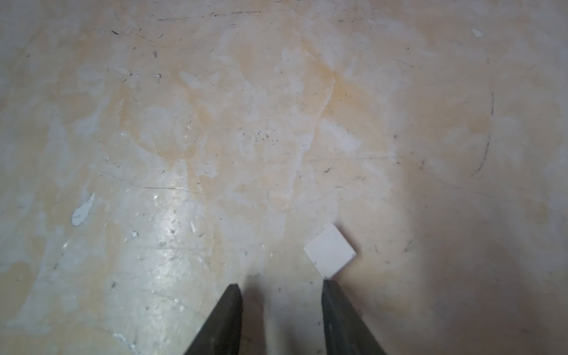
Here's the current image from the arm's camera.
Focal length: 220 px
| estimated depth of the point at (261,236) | 11cm |
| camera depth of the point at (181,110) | 13cm |
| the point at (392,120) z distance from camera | 13cm |
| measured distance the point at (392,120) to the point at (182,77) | 13cm |
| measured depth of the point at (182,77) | 14cm |
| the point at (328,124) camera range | 13cm |
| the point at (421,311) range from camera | 10cm |
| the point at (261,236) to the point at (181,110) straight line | 8cm |
